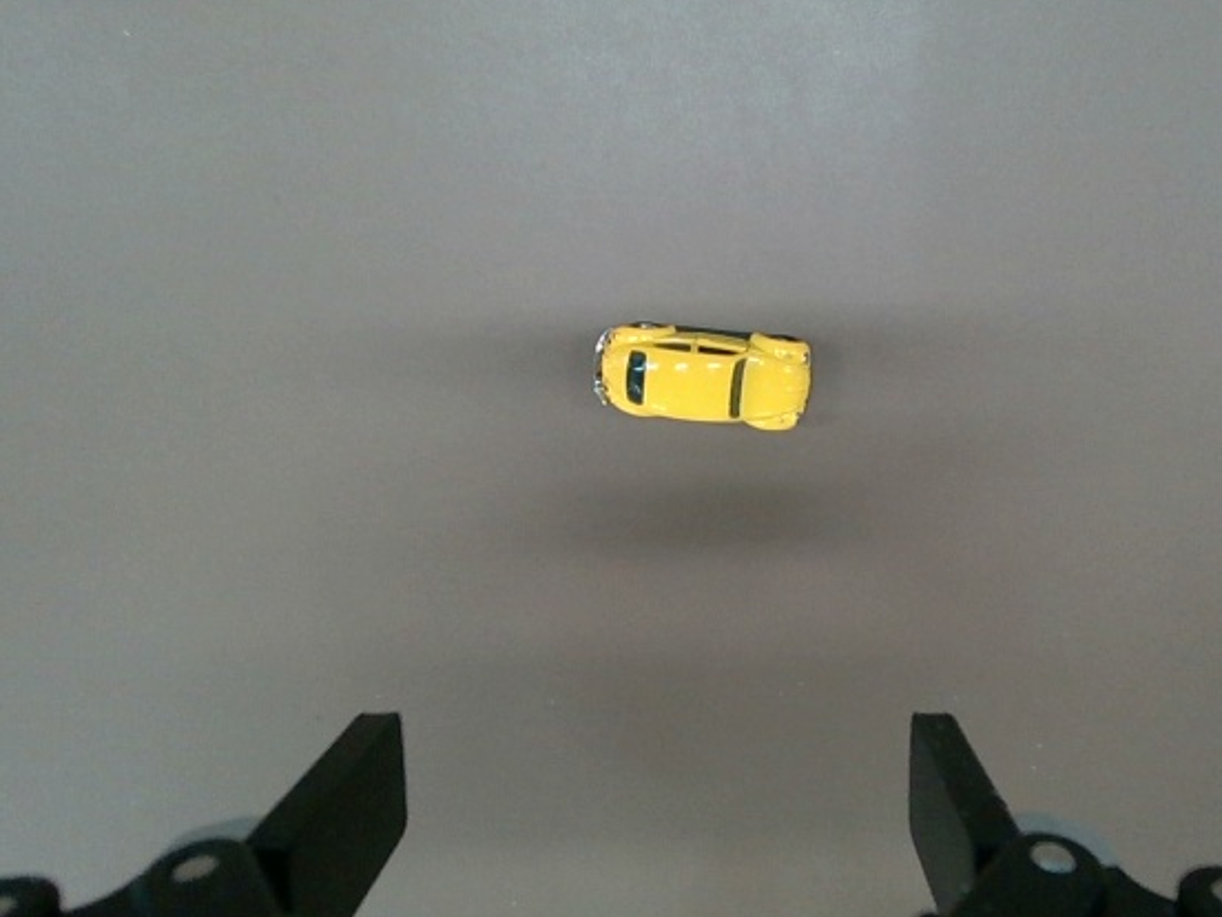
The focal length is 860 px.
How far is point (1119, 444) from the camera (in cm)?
45.5
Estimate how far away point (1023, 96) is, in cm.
41.3
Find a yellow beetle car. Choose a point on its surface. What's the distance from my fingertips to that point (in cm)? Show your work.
Where the fingertips would meet: at (661, 728), depth ≈ 16.4 cm
Yellow beetle car: at (656, 371), depth ≈ 41.6 cm
Ahead = object depth - fingertip depth = 41.6 - 16.4 = 25.2 cm
Right of the fingertips ≈ -1.8 cm
Down from the fingertips ≈ -7.8 cm
Total distance = √(ahead² + right² + down²) = √(25.2² + (-1.8)² + (-7.8)²) = 26.4 cm
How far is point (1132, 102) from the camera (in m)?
0.41
